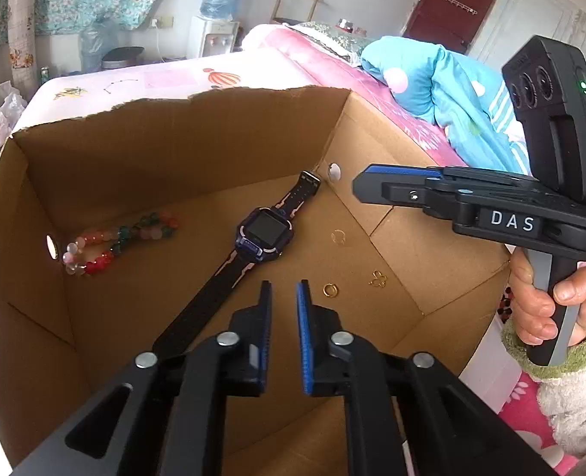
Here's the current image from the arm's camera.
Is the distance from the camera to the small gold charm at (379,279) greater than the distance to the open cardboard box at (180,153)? yep
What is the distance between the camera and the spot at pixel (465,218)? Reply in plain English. Relative to the camera, the spot at pixel (465,218) sits at a depth of 3.8 in.
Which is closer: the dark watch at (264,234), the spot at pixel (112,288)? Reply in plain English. Between the dark watch at (264,234) and the spot at pixel (112,288), the one closer to the camera is the spot at pixel (112,288).
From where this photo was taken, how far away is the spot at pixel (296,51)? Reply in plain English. From the look of it, the spot at pixel (296,51) is 20.8 in from the camera.
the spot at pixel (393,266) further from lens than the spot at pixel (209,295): yep
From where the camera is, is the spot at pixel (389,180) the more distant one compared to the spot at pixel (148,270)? nope
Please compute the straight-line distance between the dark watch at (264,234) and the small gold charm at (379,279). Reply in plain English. The distance from the dark watch at (264,234) to the small gold charm at (379,279) is 4.7 in.
